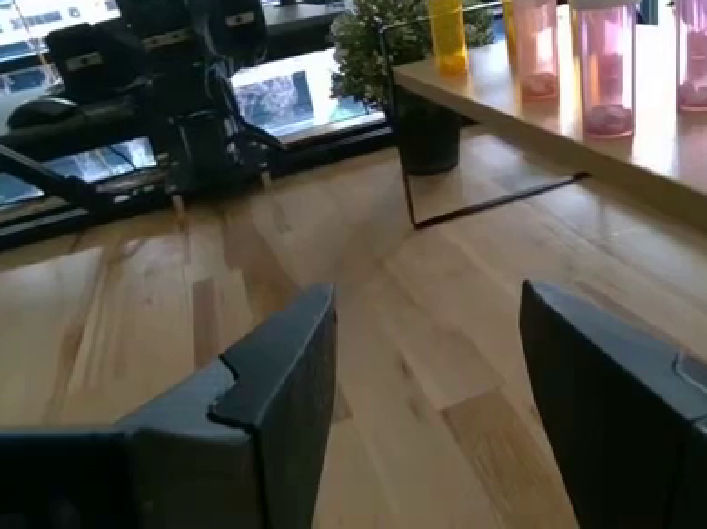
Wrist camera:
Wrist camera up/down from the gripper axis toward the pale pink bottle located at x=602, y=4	up
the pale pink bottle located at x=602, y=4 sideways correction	0.078 m to the right
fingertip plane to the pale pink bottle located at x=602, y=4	0.154 m
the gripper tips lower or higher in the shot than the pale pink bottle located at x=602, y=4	lower
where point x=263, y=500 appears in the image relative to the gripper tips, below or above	below
